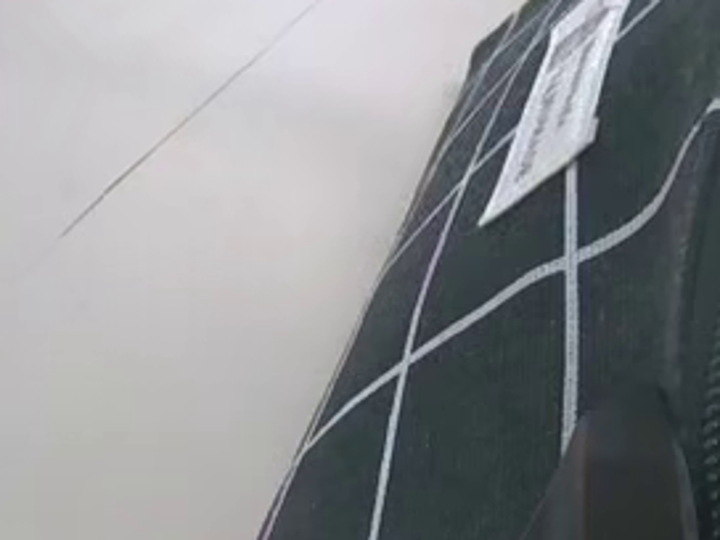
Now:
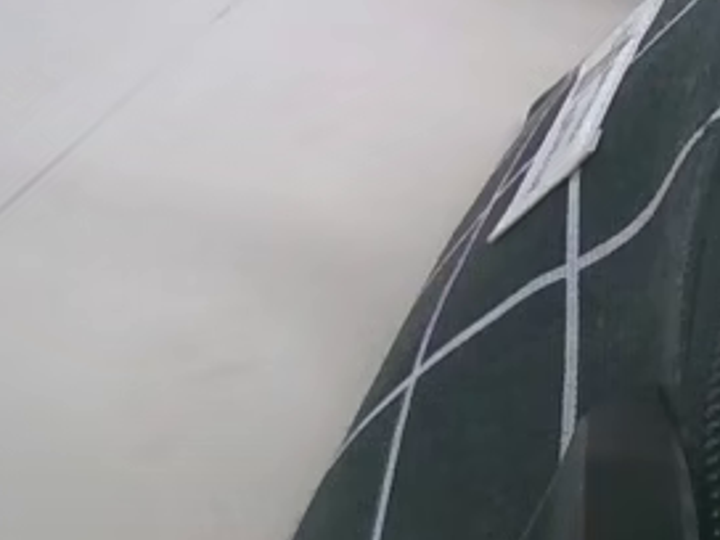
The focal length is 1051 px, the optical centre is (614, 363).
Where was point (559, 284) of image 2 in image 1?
moved
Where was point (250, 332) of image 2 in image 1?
hidden
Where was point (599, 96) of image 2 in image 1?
moved
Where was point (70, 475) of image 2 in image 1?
[248, 366]
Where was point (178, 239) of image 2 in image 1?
[344, 151]
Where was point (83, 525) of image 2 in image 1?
[263, 413]
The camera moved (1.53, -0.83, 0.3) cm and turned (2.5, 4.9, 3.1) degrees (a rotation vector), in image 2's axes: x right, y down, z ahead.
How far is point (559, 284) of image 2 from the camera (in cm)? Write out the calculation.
Same point in image 1: it moved, so can't triangulate
Depth ≈ 14.0 cm
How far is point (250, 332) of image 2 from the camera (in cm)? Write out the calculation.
Same point in image 1: hidden, so can't triangulate
Depth ≈ 24.5 cm
